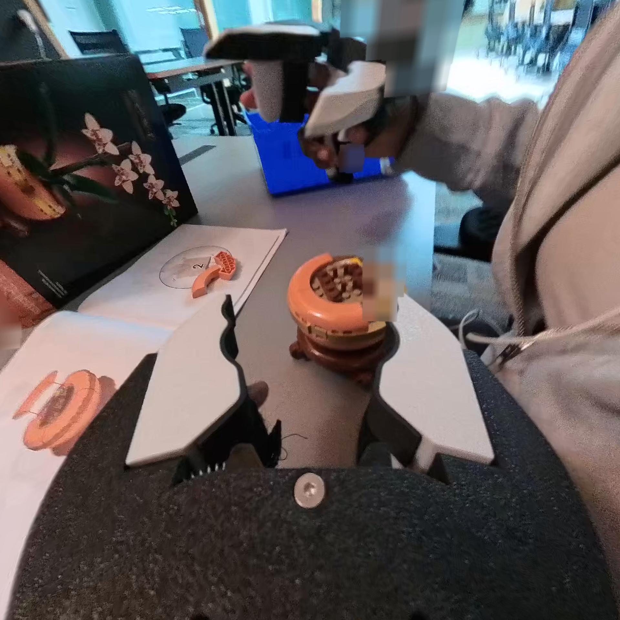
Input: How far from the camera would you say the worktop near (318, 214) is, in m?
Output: 0.399
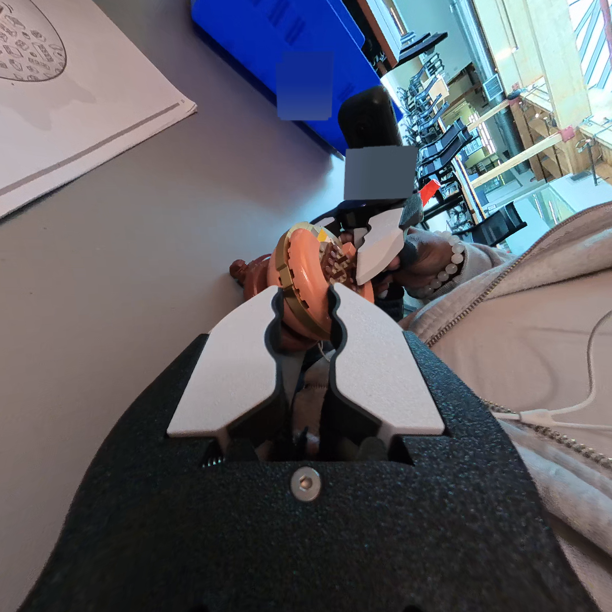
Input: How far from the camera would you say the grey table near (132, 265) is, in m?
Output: 0.145
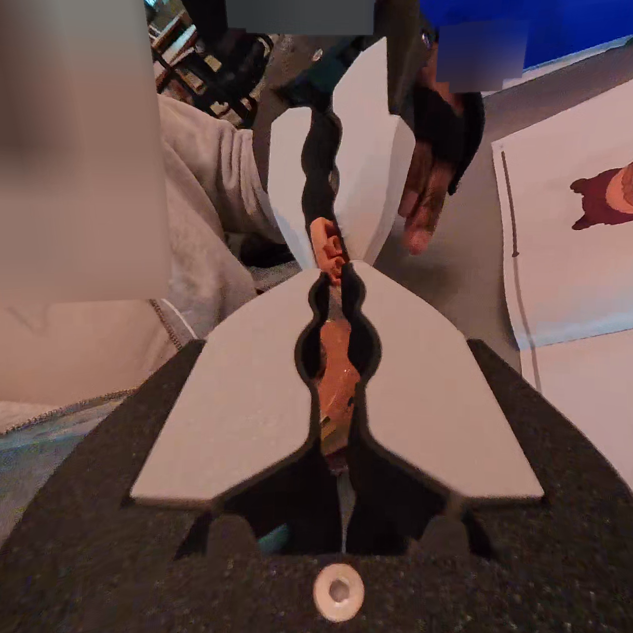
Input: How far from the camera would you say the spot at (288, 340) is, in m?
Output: 0.095
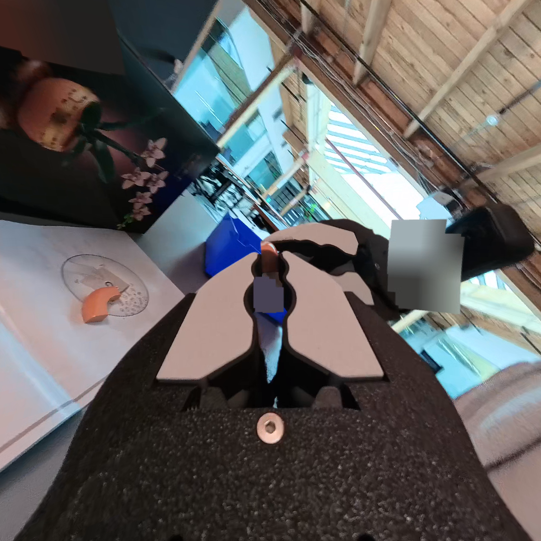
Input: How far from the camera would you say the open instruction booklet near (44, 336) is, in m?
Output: 0.169
